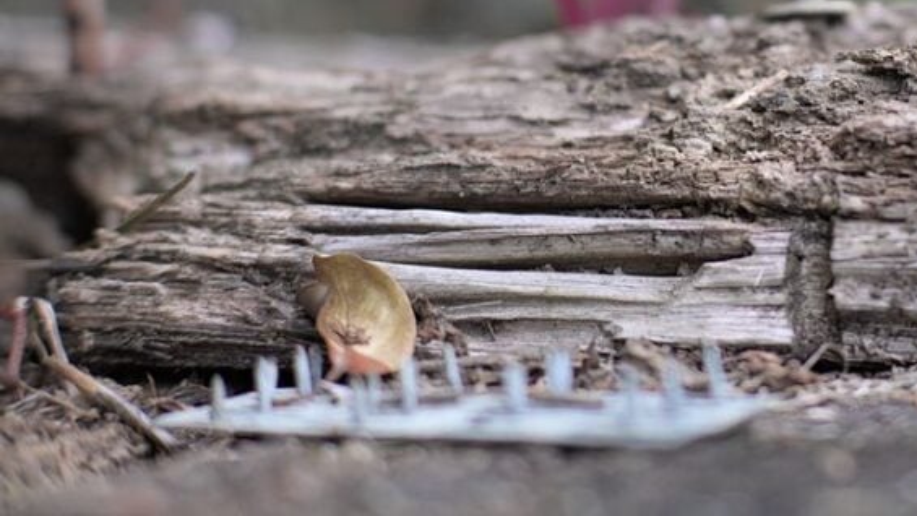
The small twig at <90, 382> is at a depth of 476 mm.
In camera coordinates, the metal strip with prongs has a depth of 435 mm.
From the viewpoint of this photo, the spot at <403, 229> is 488 mm away.
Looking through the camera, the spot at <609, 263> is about 479 mm away.
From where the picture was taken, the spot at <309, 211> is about 495 mm away.
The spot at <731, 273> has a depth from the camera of 470 mm.
